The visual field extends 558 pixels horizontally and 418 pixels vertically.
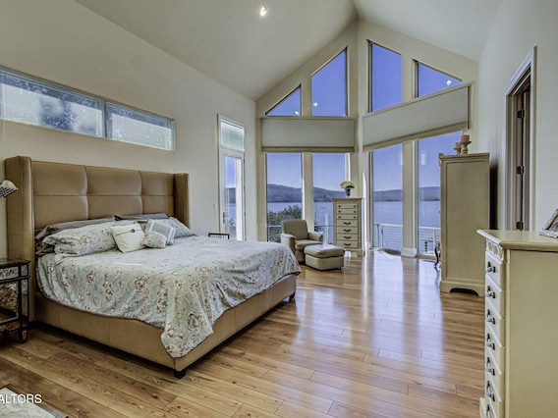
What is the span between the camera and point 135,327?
223cm

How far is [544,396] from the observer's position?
135cm

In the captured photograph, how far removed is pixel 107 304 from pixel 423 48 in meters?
6.43

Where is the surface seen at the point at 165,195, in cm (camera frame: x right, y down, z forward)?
(-173, -20, 458)

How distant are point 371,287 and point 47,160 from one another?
4248mm

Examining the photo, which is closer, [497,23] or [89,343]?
[89,343]

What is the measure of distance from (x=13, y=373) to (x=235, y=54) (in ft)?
17.0

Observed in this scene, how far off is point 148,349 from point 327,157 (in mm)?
5873

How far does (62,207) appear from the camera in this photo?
10.5ft

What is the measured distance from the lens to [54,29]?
3.22 metres

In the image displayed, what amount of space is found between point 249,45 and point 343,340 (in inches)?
195

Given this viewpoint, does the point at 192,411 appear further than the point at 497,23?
No

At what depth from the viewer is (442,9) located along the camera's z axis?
4303 millimetres

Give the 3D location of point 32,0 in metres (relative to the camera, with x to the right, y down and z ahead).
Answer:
(-2.51, -2.13, 3.03)

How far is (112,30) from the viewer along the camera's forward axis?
12.5ft

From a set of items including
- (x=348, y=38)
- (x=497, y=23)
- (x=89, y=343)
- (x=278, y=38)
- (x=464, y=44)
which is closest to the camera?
(x=89, y=343)

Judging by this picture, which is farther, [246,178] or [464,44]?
[246,178]

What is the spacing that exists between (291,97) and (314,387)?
251 inches

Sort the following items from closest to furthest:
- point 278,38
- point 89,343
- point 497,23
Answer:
point 89,343, point 497,23, point 278,38

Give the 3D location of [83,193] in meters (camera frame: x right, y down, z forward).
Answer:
(-2.25, -0.18, 3.44)

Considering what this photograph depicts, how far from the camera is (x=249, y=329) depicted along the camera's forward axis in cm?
297

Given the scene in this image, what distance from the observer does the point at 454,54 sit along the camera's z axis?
5.27m

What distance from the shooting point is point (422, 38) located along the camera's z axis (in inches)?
221
